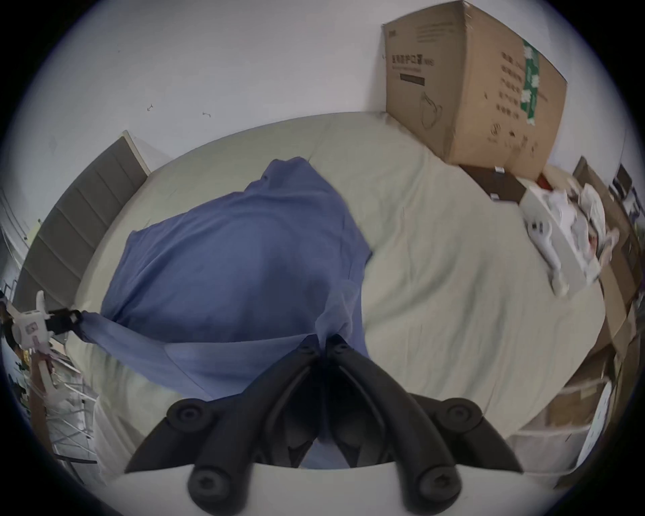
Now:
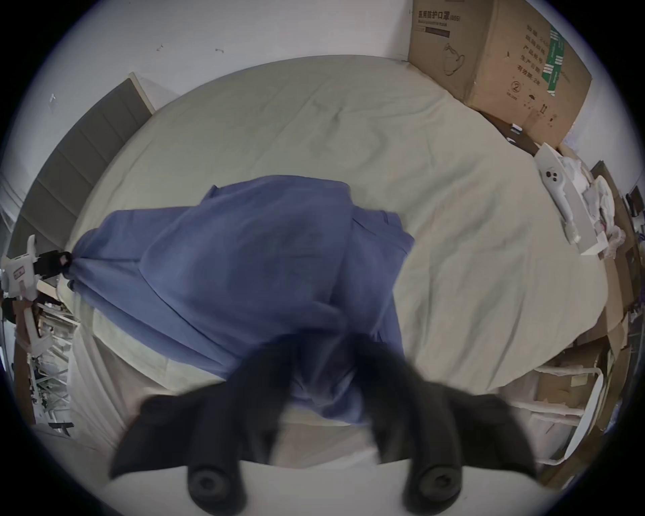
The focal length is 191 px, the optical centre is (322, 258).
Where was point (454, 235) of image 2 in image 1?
[427, 353]
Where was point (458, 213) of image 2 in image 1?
[434, 328]
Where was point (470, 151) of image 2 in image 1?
[453, 239]
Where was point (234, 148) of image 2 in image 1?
[228, 265]
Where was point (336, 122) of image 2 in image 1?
[319, 232]
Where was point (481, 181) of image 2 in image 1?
[462, 278]
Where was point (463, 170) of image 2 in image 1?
[443, 271]
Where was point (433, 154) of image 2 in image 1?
[414, 260]
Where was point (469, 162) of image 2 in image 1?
[451, 256]
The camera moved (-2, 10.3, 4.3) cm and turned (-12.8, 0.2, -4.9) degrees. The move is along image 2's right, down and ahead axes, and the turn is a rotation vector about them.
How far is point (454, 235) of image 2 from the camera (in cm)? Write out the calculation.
Same point in image 1: (427, 353)
Lens distortion: too large to triangulate
Depth ≈ 16.6 cm
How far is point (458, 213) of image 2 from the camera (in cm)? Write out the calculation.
Same point in image 1: (434, 328)
Lens distortion: too large to triangulate
Depth ≈ 17.5 cm
